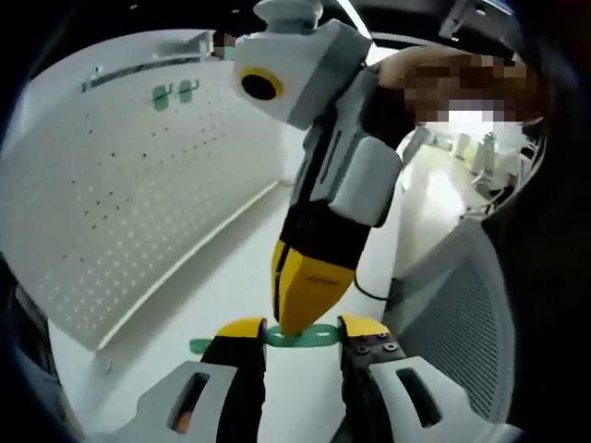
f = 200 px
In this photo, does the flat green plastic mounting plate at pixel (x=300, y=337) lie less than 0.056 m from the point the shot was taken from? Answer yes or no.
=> No
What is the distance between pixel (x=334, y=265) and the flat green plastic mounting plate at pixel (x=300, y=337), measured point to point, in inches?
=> 2.0 in
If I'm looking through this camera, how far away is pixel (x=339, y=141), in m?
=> 0.075 m
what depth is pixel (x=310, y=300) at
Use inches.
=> 3.1 in
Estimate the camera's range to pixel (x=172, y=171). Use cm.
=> 28.7 cm
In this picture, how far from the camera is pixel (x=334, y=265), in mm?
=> 76 mm
